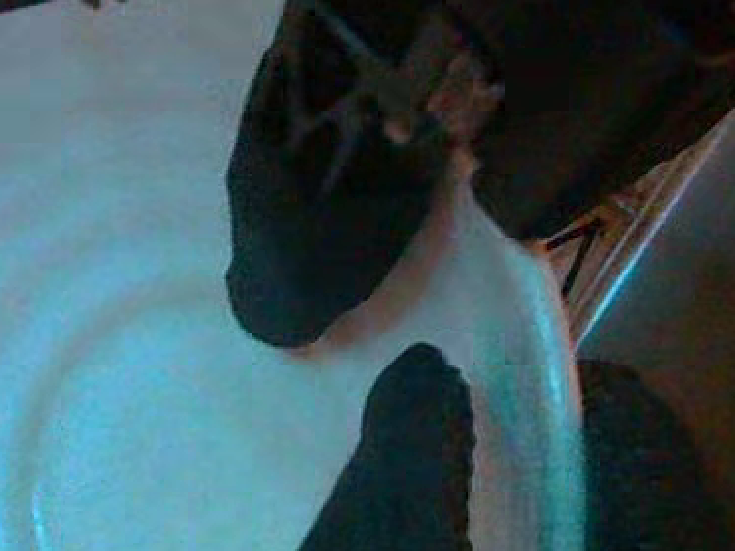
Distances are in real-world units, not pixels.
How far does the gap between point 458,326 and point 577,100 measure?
0.046 metres

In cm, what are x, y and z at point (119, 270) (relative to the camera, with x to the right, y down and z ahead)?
(-4.7, -0.1, 15.8)

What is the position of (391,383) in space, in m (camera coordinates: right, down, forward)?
(0.003, 0.012, 0.089)

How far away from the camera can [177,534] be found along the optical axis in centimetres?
14.6

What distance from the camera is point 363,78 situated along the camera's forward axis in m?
0.091

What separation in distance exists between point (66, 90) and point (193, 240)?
0.033 m

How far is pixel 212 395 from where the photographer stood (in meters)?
0.149

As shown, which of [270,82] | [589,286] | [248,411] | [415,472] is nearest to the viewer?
[415,472]

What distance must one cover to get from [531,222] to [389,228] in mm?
40

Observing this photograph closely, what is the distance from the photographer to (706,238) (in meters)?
0.453

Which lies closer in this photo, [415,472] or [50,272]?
[415,472]

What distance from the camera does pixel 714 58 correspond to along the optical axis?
2.60 inches

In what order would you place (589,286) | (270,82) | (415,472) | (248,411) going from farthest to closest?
(589,286) → (248,411) → (270,82) → (415,472)

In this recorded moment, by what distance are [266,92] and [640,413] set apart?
0.221 ft

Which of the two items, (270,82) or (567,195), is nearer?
(567,195)

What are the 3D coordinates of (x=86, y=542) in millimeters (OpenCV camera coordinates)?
(-53, 50, 151)

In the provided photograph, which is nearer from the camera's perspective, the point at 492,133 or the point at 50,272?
the point at 492,133

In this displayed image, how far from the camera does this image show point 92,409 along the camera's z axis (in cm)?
15.8

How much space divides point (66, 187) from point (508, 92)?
0.103 m

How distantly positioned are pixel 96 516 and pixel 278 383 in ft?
0.147

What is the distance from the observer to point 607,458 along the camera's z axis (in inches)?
2.73

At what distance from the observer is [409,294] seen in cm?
12.6

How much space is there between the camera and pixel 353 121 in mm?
101
